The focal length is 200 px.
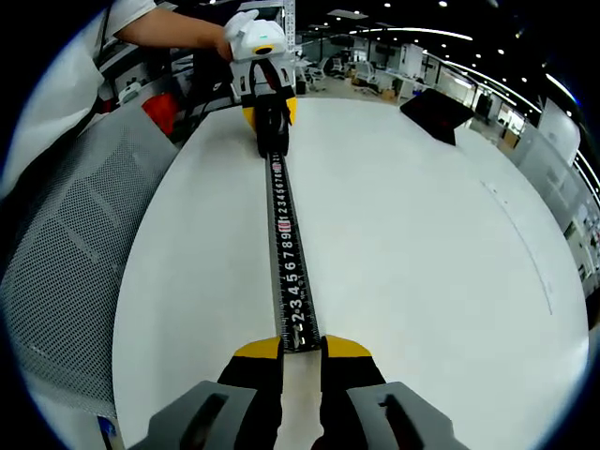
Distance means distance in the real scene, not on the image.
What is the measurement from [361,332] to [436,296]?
7.7 cm

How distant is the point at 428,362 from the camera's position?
0.350 ft

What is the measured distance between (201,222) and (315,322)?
0.154 meters

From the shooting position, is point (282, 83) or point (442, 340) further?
point (282, 83)

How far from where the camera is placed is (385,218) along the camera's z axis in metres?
0.192

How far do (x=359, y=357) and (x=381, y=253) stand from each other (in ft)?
0.348

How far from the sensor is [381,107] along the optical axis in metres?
0.472

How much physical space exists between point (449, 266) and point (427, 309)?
0.184 ft

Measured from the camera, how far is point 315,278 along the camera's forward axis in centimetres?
15.6

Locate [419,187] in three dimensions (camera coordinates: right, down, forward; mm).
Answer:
(157, -67, 227)

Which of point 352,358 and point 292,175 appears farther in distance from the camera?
point 292,175

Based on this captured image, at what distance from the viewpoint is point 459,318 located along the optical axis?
0.124 metres

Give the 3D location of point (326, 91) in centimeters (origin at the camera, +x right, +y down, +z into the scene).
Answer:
(45.4, -276.1, 298.2)

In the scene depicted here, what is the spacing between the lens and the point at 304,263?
0.157 metres

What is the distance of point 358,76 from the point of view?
3246 millimetres

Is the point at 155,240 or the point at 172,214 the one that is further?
the point at 172,214

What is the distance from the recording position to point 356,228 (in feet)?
0.609
